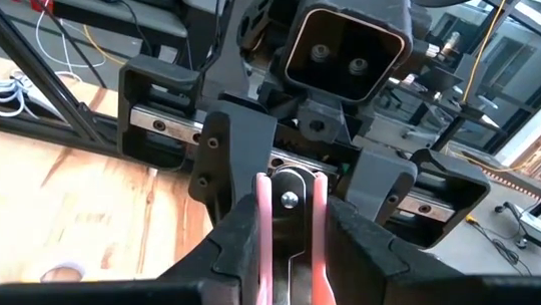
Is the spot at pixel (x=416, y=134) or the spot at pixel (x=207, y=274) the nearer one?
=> The spot at pixel (x=207, y=274)
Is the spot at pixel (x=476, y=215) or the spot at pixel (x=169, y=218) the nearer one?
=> The spot at pixel (x=169, y=218)
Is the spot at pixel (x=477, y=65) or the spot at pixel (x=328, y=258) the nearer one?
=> The spot at pixel (x=328, y=258)
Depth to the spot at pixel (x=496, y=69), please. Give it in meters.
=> ~4.08 m
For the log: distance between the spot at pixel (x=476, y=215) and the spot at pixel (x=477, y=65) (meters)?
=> ~1.41 m
